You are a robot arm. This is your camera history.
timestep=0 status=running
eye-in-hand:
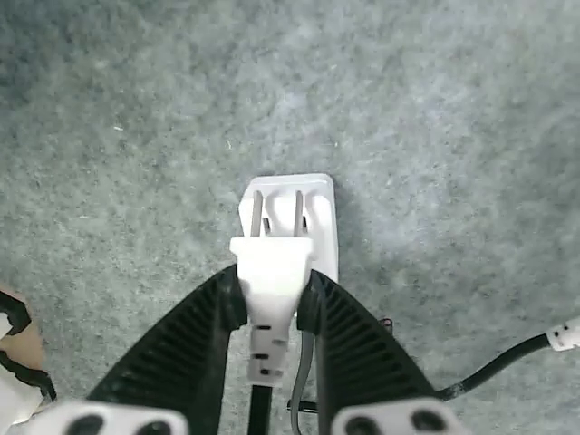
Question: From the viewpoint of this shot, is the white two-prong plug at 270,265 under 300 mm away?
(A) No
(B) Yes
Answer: B

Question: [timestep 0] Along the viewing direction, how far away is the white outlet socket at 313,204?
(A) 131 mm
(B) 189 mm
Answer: A

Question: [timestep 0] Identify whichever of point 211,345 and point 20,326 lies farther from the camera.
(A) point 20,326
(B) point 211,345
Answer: A

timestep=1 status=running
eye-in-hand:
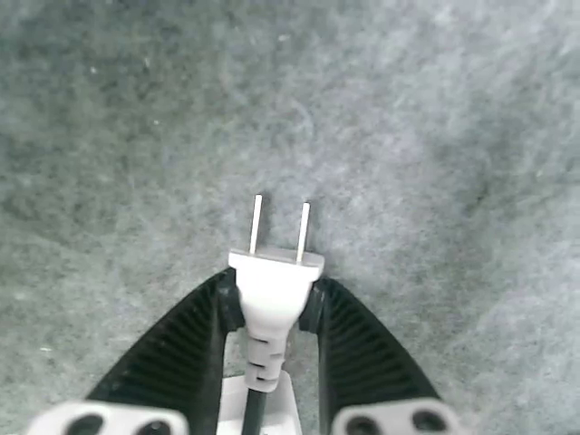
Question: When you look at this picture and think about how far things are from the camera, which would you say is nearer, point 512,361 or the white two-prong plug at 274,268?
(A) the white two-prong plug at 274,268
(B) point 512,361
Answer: A

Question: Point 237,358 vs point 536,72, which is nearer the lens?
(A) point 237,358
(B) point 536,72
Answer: B

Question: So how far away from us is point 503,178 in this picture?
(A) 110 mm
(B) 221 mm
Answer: A

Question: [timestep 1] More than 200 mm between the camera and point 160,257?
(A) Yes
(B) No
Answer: B

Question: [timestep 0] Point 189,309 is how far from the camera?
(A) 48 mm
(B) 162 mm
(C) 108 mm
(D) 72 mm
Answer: C

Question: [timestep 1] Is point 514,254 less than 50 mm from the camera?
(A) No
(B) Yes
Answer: A

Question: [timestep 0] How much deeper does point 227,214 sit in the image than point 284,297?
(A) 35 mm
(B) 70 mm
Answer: A

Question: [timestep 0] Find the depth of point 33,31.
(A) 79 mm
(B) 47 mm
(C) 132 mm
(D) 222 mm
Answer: C

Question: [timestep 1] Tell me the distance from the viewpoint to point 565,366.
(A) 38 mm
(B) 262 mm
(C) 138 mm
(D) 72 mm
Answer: C

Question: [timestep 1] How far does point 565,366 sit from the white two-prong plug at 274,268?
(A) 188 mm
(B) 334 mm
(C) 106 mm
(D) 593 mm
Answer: C

